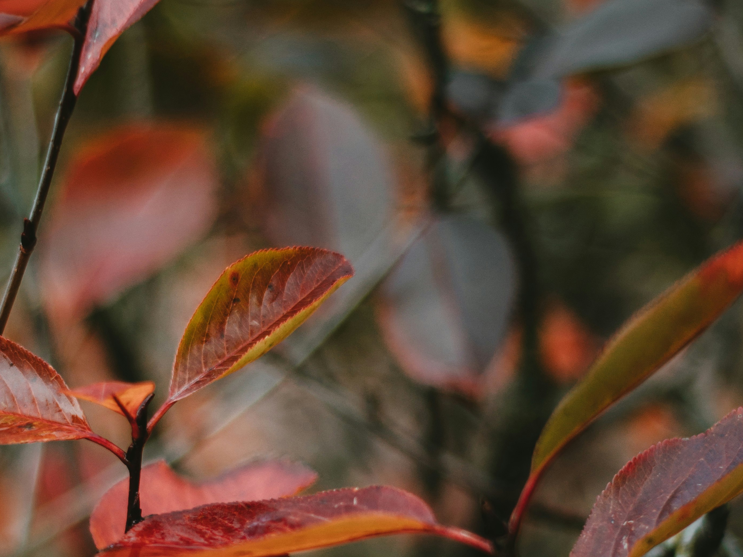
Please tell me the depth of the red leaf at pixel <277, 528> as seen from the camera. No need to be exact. The camera is 15cm from the red leaf at pixel <277, 528>.
